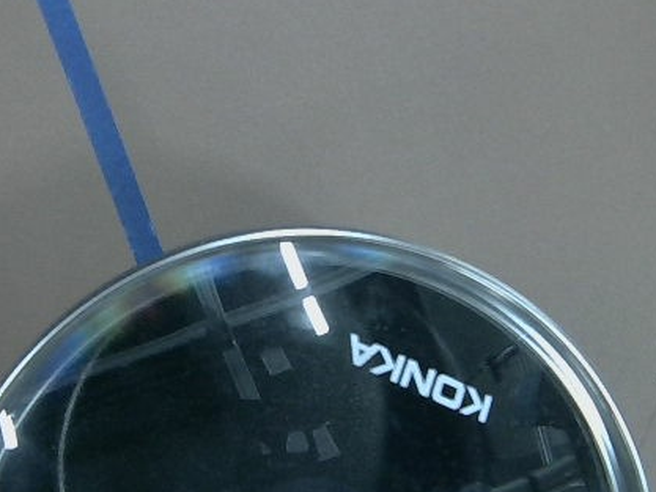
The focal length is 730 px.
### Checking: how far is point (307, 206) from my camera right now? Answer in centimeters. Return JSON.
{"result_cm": 26.1}

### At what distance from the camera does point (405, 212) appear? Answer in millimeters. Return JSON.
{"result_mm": 267}

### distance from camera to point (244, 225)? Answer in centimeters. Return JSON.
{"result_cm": 25.8}

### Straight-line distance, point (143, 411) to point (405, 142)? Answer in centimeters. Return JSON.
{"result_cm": 13.0}

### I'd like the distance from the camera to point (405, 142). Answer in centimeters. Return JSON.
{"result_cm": 26.6}

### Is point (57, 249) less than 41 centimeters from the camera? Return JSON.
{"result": true}

